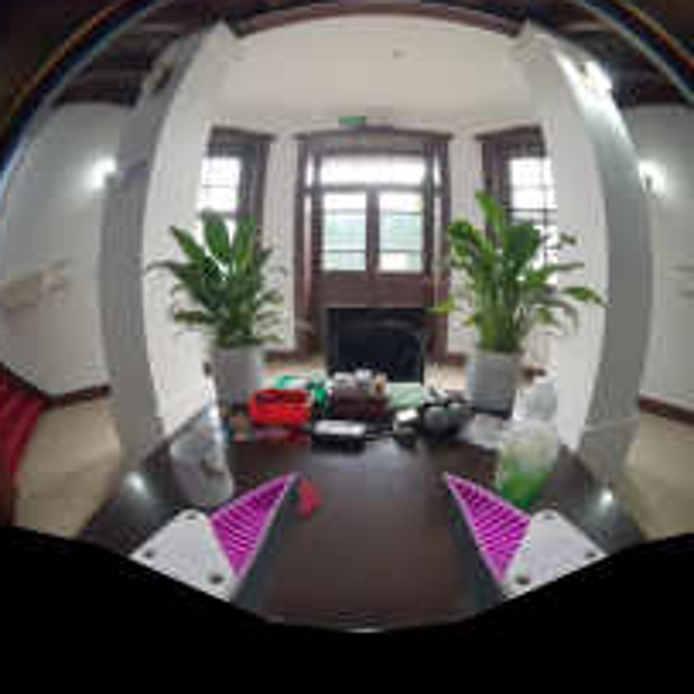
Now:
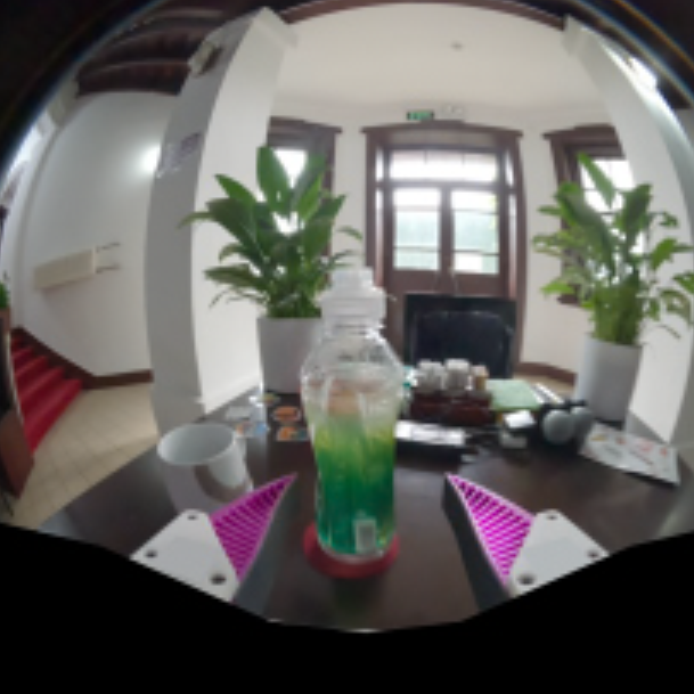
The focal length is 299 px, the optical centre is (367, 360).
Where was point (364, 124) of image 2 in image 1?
[297, 131]
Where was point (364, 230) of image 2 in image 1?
[292, 235]
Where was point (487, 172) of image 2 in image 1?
[415, 174]
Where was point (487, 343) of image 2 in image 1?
[397, 348]
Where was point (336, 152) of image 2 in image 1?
[269, 158]
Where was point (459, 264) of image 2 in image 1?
[385, 264]
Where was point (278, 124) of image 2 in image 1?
[217, 134]
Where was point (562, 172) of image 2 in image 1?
[490, 171]
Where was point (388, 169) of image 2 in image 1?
[318, 174]
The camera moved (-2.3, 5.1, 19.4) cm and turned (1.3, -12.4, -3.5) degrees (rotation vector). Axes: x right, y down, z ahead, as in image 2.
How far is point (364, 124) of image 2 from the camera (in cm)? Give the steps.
Same point in image 1: (297, 131)
Lens distortion: too large to triangulate
Depth by eye ≈ 277.8 cm
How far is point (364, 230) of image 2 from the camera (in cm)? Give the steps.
Same point in image 1: (292, 235)
Lens distortion: too large to triangulate
Depth by eye ≈ 318.7 cm
